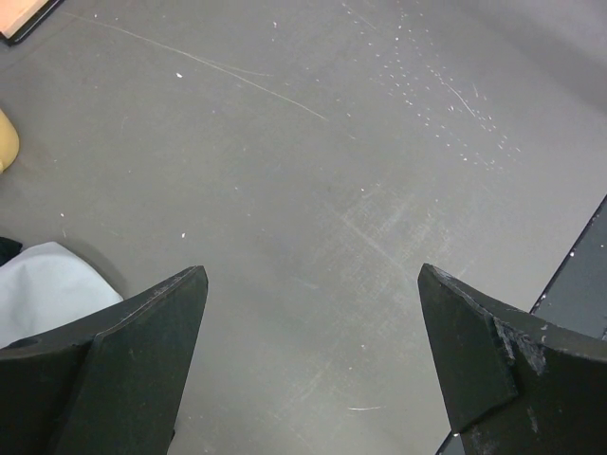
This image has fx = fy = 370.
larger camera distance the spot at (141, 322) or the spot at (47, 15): The spot at (47, 15).
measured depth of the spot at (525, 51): 40.3 cm.
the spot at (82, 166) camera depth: 33.3 cm.
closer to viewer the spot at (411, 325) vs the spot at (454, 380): The spot at (454, 380).
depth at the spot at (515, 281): 34.5 cm.
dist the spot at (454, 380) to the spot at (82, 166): 34.9 cm.
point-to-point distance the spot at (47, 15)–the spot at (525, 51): 49.8 cm.
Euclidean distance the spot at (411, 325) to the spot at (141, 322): 27.5 cm.
